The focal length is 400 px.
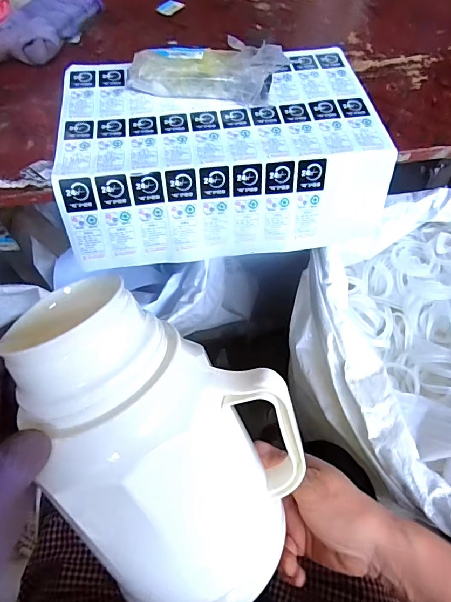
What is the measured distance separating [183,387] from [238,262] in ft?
2.234

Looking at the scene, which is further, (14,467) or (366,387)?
(366,387)

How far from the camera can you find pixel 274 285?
93.6 cm

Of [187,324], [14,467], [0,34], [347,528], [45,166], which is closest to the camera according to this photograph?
[14,467]

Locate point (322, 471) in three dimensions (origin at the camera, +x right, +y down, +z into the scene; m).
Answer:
(0.075, 0.132, 0.311)

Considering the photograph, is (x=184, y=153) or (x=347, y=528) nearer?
(x=347, y=528)

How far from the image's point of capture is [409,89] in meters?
0.407

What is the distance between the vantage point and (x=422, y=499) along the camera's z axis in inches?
15.35

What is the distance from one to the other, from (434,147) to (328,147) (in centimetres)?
9.9

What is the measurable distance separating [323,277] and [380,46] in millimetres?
263

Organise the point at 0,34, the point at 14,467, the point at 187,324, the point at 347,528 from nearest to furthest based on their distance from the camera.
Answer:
the point at 14,467
the point at 347,528
the point at 0,34
the point at 187,324

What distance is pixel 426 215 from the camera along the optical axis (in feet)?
1.649

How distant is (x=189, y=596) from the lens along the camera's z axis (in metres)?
0.243

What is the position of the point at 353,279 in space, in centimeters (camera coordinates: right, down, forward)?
(18.2, -3.1, 57.1)

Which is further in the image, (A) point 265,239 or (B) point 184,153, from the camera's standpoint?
(A) point 265,239

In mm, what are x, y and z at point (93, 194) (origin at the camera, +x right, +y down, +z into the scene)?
(-115, -93, 348)

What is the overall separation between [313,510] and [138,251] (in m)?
0.271

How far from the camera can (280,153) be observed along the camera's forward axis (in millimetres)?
360

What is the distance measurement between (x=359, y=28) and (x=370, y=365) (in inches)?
15.13

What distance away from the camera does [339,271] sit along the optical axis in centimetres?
50.1

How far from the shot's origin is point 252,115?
0.387 m

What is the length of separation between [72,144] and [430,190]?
16.22 inches

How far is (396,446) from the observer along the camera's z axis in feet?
1.353
